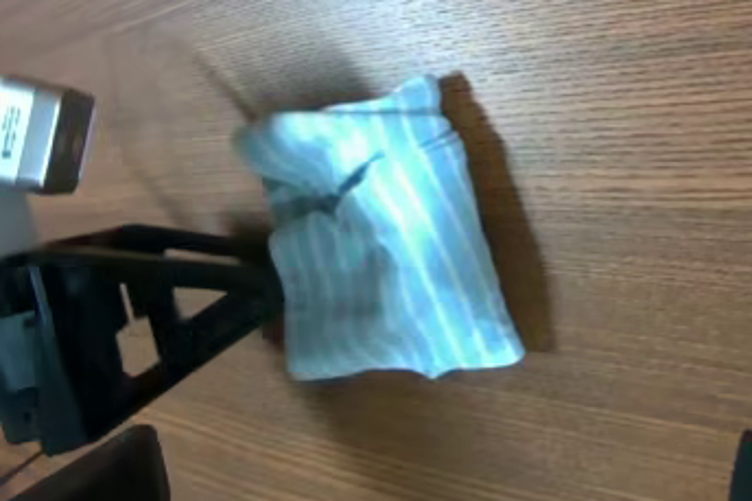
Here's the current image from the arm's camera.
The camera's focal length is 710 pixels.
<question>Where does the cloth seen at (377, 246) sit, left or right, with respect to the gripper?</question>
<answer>left</answer>
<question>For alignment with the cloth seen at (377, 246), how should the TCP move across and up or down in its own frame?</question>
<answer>3.7 centimetres to the left and 6.6 centimetres down</answer>
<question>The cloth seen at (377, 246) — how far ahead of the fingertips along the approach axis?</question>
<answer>18.6 centimetres</answer>
